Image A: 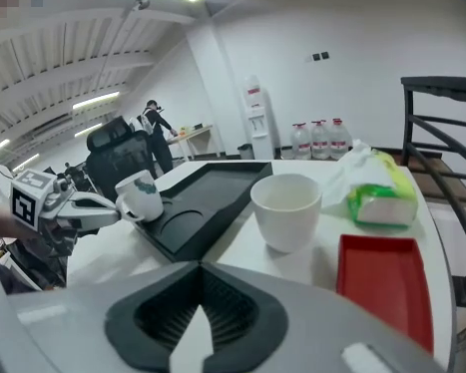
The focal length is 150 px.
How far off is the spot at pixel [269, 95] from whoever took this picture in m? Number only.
2.24

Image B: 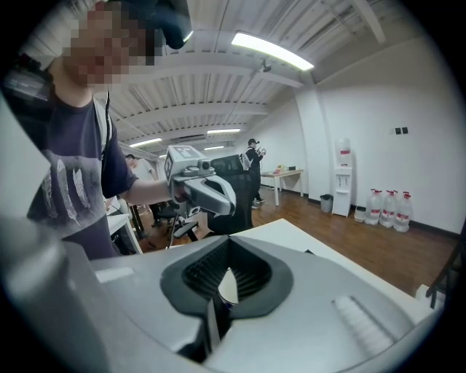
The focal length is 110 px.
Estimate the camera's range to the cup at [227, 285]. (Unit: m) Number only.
0.24

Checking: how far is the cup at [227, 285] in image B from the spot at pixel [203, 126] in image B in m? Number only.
5.09

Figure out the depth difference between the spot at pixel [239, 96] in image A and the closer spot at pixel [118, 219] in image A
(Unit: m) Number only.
2.23

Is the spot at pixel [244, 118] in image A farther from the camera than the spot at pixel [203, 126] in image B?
No

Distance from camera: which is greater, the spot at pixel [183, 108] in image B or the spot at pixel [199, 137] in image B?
spot at pixel [199, 137] in image B

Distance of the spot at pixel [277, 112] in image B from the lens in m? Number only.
2.97

